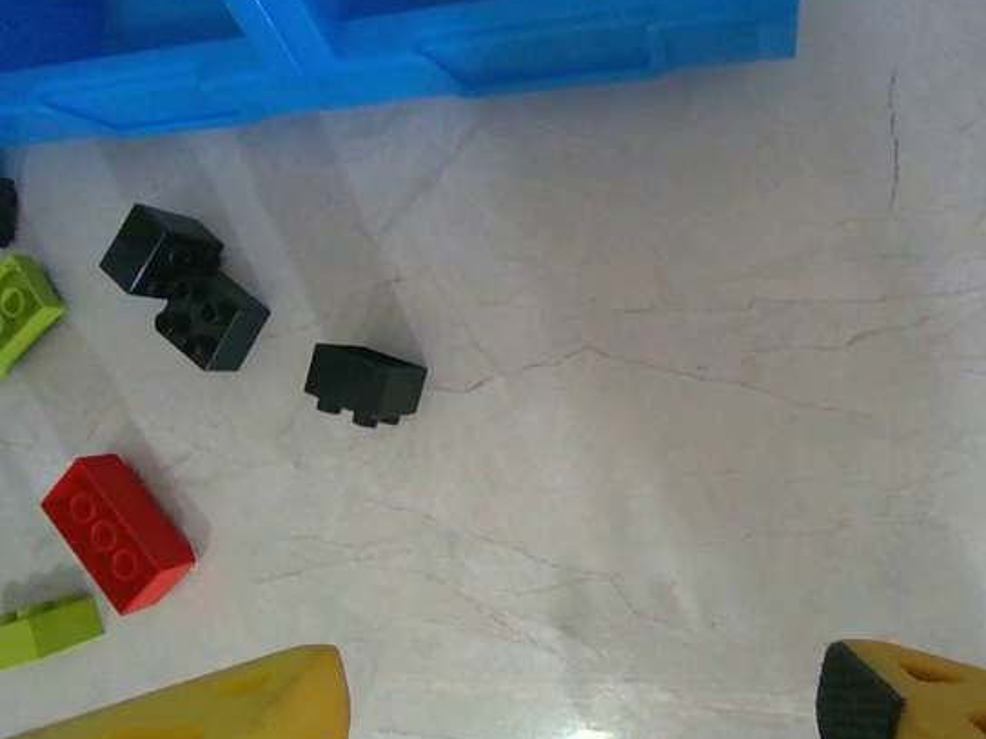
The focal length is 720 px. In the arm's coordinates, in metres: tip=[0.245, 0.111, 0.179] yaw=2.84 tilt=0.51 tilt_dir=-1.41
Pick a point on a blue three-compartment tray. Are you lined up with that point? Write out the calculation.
Blue three-compartment tray: at (574, 24)
Spot straight below the gripper: (697, 506)
Error right in the picture ≈ -0.028 m
Error up in the picture ≈ 0.147 m
Picture right, in the arm's axes = (cos(yaw), sin(yaw)) = (cos(2.84), sin(2.84)) = (-0.955, 0.297)
Picture up, in the arm's axes = (-sin(yaw), cos(yaw)) = (-0.297, -0.955)
Move = error right × picture right + error up × picture up = -0.028 × (-0.955, 0.297) + 0.147 × (-0.297, -0.955) = (-0.017, -0.149) m
Target = tip + move = (0.245, 0.111) + (-0.017, -0.149) = (0.228, -0.038) m
Distance to move = √((-0.017)² + (-0.149)²) = 0.150 m
Lined up (within 0.02 m)? 0.150 ≥ 0.02, so no
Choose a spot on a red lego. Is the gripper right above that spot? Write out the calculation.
Red lego: at (102, 509)
Spot straight below the gripper: (697, 506)
Error right in the picture ≈ -0.251 m
Error up in the picture ≈ -0.006 m
Picture right, in the arm's axes = (cos(yaw), sin(yaw)) = (cos(2.84), sin(2.84)) = (-0.955, 0.297)
Picture up, in the arm's axes = (-sin(yaw), cos(yaw)) = (-0.297, -0.955)
Move = error right × picture right + error up × picture up = -0.251 × (-0.955, 0.297) + (-0.006) × (-0.297, -0.955) = (0.241, -0.069) m
Target = tip + move = (0.245, 0.111) + (0.241, -0.069) = (0.486, 0.042) m
Distance to move = √(0.241² + (-0.069)²) = 0.251 m
Lined up (within 0.02 m)? 0.251 ≥ 0.02, so no
